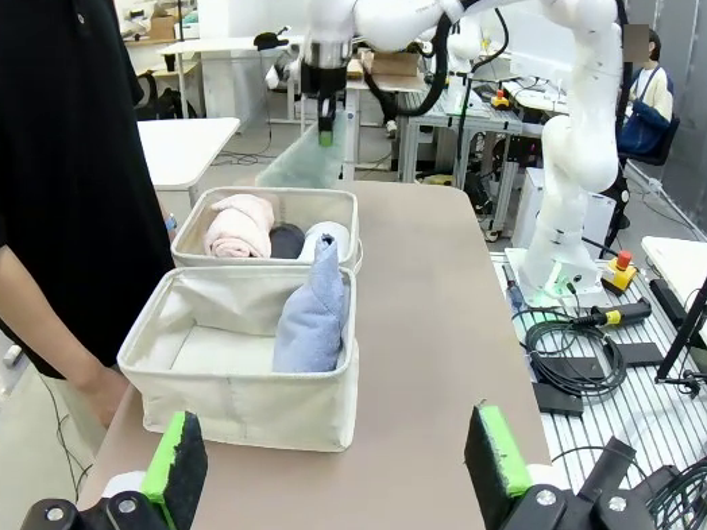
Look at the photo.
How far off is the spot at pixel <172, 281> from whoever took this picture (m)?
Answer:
0.686 m.
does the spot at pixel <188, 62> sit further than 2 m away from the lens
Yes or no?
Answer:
Yes.
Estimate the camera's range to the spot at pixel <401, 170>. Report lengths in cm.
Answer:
273.0 cm.
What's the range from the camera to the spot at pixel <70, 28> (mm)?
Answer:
528 mm.
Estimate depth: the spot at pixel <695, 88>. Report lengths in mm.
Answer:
2977 mm.
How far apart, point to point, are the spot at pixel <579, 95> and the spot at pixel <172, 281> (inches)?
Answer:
31.7 in.
